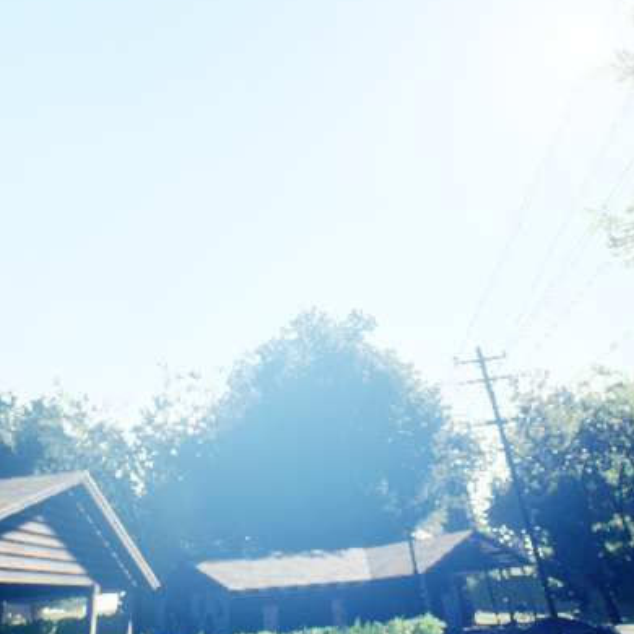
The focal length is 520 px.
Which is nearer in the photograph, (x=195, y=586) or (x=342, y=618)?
(x=195, y=586)

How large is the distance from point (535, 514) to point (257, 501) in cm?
3230

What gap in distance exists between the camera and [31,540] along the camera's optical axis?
33.3 ft

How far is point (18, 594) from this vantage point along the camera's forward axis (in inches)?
533

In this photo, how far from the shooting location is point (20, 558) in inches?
382

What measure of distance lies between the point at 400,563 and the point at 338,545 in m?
16.9

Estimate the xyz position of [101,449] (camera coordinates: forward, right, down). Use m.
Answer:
(44.63, -19.11, 12.00)

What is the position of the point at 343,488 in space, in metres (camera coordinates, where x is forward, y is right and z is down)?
(47.74, 2.25, 16.01)

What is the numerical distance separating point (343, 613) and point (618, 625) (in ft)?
74.0

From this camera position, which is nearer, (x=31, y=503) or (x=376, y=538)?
(x=31, y=503)

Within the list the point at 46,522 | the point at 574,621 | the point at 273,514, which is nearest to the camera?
the point at 46,522

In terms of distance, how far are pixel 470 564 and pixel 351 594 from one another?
25.4 ft

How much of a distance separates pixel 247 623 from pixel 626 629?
26.4m

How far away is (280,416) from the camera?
51629 millimetres

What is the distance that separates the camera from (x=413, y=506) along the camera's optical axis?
54.8 meters

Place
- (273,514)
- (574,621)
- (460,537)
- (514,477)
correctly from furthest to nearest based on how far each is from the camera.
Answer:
1. (273,514)
2. (460,537)
3. (574,621)
4. (514,477)

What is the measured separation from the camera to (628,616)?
4577 centimetres

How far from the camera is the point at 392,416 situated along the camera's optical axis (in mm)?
57774

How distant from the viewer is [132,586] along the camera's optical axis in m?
14.9

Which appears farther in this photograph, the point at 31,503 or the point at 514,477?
the point at 514,477

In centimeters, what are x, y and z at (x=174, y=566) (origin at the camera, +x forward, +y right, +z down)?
(3291, -926, 1630)

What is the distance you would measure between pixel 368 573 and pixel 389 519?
16.0m

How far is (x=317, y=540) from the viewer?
45.9 metres
